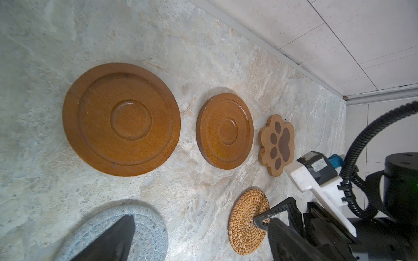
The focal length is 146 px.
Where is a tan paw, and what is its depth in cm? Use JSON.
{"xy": [276, 145], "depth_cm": 30.2}
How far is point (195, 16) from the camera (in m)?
0.205
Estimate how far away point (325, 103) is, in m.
0.445
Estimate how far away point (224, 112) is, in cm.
22.4
